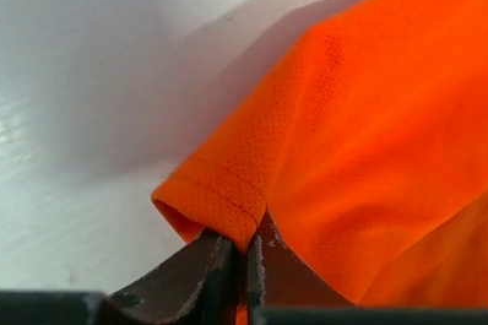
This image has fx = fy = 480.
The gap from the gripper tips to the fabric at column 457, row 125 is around 11 cm.
